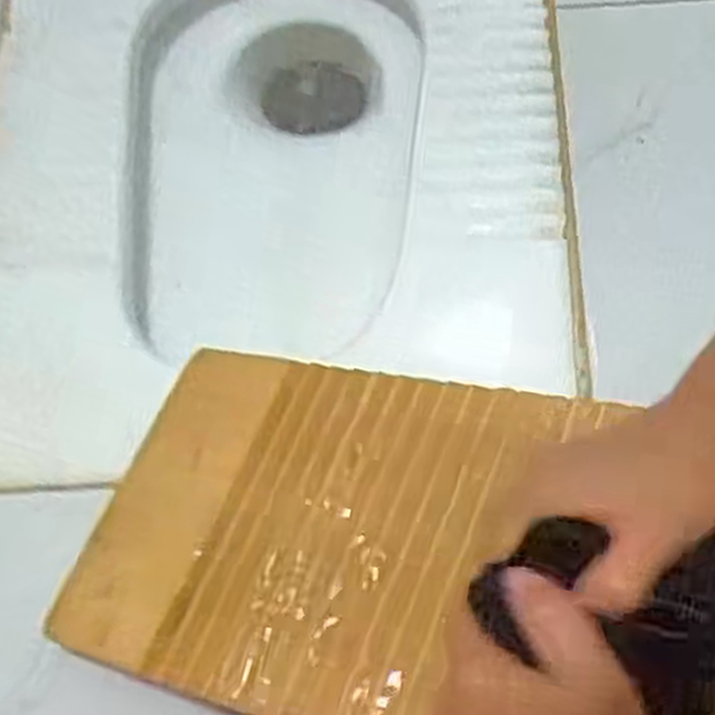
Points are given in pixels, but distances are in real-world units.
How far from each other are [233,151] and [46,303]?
22.7 cm

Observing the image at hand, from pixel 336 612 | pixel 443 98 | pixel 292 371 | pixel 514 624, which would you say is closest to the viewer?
pixel 514 624

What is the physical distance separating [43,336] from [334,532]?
308 mm

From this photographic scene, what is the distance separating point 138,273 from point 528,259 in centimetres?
30.8

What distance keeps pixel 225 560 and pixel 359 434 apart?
101 millimetres

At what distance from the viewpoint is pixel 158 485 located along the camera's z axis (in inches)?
23.98

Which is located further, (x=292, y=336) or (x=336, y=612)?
(x=292, y=336)

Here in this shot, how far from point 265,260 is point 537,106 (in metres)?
0.27

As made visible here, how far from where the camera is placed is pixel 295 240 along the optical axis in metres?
0.89

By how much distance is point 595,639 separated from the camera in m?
0.33

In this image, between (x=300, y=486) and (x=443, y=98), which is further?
(x=443, y=98)

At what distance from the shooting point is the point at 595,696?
0.32 metres

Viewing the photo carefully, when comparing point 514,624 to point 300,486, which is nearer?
point 514,624

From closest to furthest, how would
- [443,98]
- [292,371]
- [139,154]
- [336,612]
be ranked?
1. [336,612]
2. [292,371]
3. [443,98]
4. [139,154]

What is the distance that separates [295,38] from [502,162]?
0.985 feet

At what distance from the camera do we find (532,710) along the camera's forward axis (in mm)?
327

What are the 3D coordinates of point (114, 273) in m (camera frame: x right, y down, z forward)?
(-0.180, -0.064, 0.791)

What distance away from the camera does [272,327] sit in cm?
83.4

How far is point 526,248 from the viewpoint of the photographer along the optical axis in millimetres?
710

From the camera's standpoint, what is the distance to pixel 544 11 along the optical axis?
2.623ft

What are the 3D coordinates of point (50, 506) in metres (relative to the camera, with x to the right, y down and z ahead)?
(-0.190, 0.095, 0.667)

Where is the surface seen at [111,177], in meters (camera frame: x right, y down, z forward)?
(-0.192, -0.145, 0.832)

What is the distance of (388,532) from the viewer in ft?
1.73
